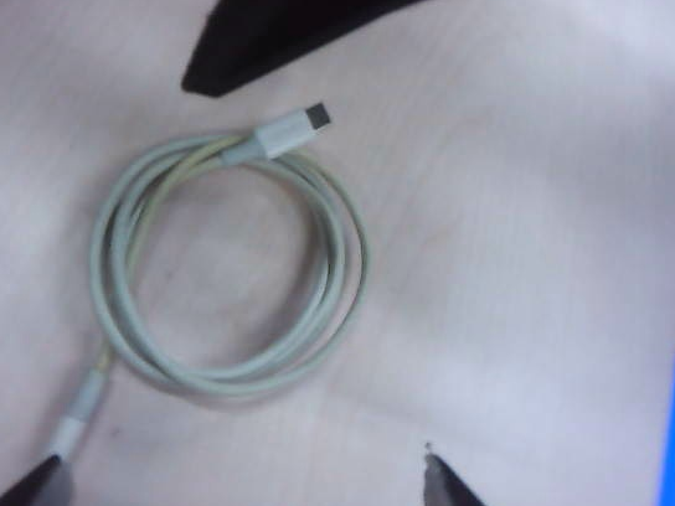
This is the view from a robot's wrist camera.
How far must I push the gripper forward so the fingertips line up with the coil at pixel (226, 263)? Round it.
8 centimetres
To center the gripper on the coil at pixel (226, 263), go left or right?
left
